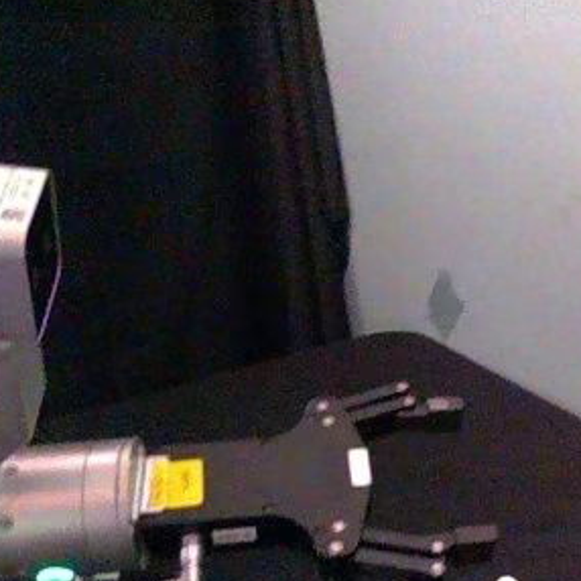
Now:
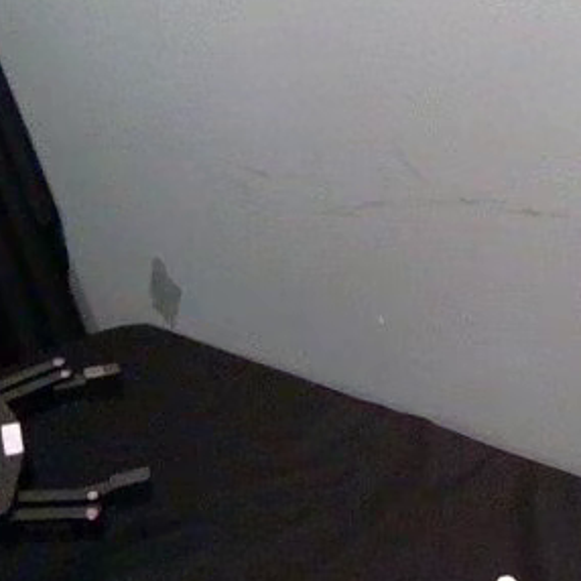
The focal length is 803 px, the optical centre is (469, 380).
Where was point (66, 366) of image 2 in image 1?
[409, 393]
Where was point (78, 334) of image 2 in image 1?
[344, 334]
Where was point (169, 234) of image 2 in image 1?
[464, 249]
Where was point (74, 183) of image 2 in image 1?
[372, 185]
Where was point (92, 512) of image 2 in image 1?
[437, 568]
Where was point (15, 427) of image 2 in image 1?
[362, 454]
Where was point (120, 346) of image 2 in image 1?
[393, 353]
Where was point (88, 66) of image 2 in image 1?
[416, 73]
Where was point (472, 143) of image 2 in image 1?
out of view
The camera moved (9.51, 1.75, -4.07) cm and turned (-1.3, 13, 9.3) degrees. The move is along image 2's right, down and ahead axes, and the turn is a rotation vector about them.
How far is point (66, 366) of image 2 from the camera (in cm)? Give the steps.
Same point in image 1: (409, 393)
Lens distortion: small
With the camera's turn undone = (409, 393) rotated by (1.3, -13, -9.3) degrees = (222, 400)
Parallax in x = 222 - 66 = 156 px
Pixels from centre = 222 - 469 = -247 px
Depth = (focal length × move right - pixels from centre × move ahead) / parallax = (803 × 9.51 - (-247) × (-4.07)) / 156 = (7636.53 - 1005.29) / 156 = 6631.24 / 156 = 42.5 cm
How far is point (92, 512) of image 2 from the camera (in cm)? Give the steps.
Same point in image 1: (437, 568)
Lens distortion: small
With the camera's turn undone = (437, 568) rotated by (1.3, -13, -9.3) degrees = (282, 572)
Parallax in x = 282 - 92 = 190 px
Pixels from centre = 282 - 469 = -187 px
Depth = (focal length × move right - pixels from centre × move ahead) / parallax = (803 × 9.51 - (-187) × (-4.07)) / 190 = (7636.53 - 761.09) / 190 = 6875.44 / 190 = 36.2 cm
